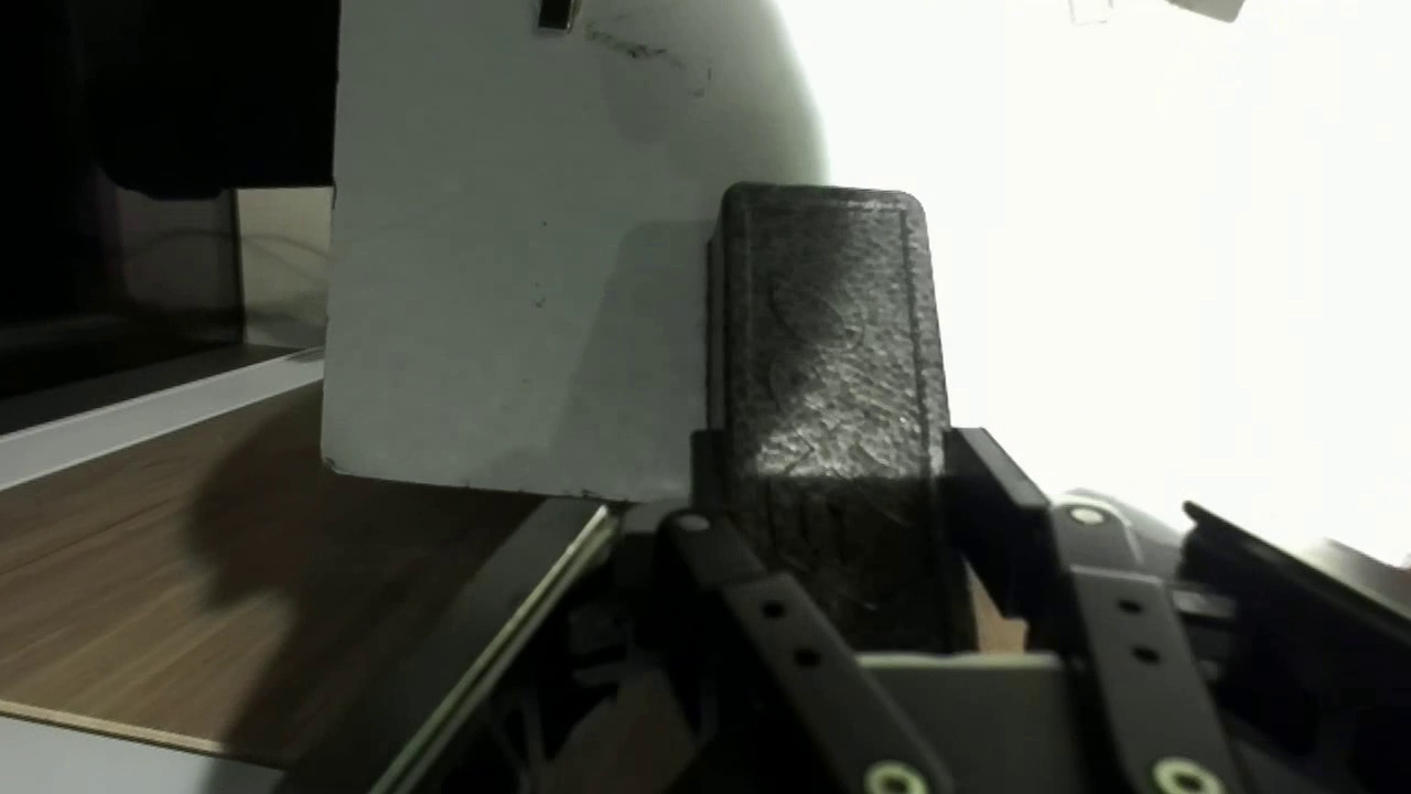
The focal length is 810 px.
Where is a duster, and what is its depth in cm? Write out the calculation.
Pixel: (833, 320)
Edges: (712, 432), (947, 406)
Span in the image = √((947 - 712)² + (432 - 406)²) = 236 px
Actual span ≈ 5.1 cm
Distance = focal length × actual span / span in the image = 810 × 5.1 / 236 = 17.5 cm
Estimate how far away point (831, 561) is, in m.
0.157
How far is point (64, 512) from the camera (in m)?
0.619
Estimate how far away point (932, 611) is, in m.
0.154
